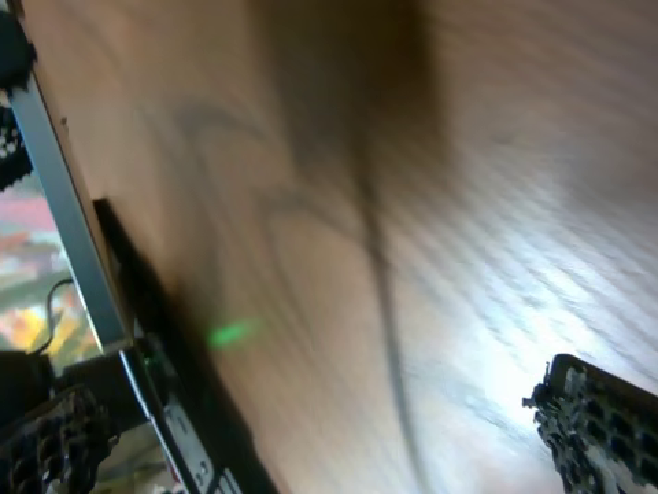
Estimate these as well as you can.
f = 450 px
What is the depth value of the spot at (156, 129) in millimetres? No need to be exact. Reply in plain English.
=> The camera's distance to the spot at (156, 129) comes out to 319 mm.
What's the distance between the spot at (325, 335) and the spot at (233, 257) in millimetres? No need to be exact. Reply in plain English.
=> Measured in 3D, the distance from the spot at (325, 335) to the spot at (233, 257) is 87 mm.
What's the depth to the spot at (233, 257) in millimetres? No need to be exact. Reply in plain English.
=> The z-distance from the camera to the spot at (233, 257) is 273 mm.
What's the camera depth reading for the spot at (383, 209) in millimetres? No need to be exact. Reply in plain English.
=> The z-distance from the camera to the spot at (383, 209) is 177 mm.
From where this photo was taken, how far away is the spot at (62, 339) in millimetres? No need to be exact. Reply in plain English.
=> From the lens, the spot at (62, 339) is about 1078 mm away.
The spot at (273, 474) vs the spot at (398, 434), which is nearer the lens? Reply in plain English.
=> Looking at the spot at (273, 474) and the spot at (398, 434), what sits nearer the lens is the spot at (398, 434).
What's the range from the camera to the spot at (325, 335) in millimetres? No need to be exact. Reply in plain English.
=> Measured from the camera, the spot at (325, 335) is 220 mm away.
